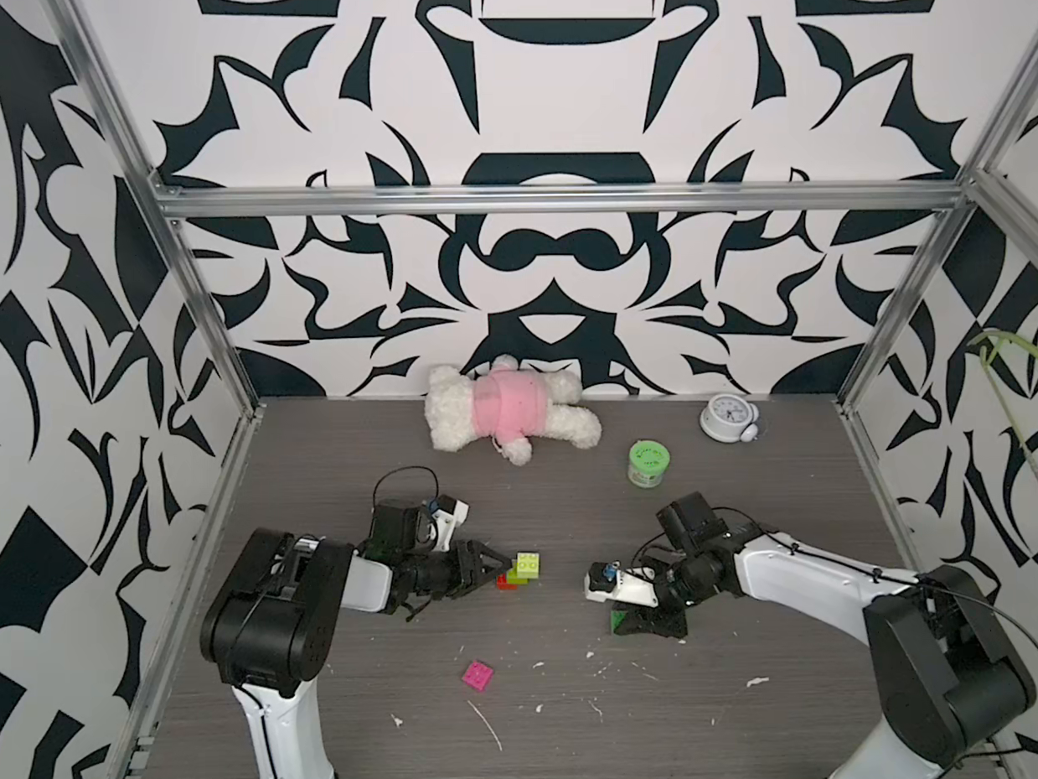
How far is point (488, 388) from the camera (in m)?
1.105
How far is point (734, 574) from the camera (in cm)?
67.7
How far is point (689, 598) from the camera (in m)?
0.791
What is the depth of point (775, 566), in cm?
62.5
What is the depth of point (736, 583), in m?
0.679
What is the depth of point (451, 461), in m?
1.106
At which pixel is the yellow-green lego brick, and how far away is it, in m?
(526, 567), 0.938 m
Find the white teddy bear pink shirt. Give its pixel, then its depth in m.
(510, 407), 1.099 m
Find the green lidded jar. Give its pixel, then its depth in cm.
(649, 458), 108.5 cm
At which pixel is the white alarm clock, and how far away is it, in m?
(729, 417), 1.160 m
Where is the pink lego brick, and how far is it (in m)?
(477, 675), 0.871 m
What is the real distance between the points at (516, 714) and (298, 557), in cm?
41.4
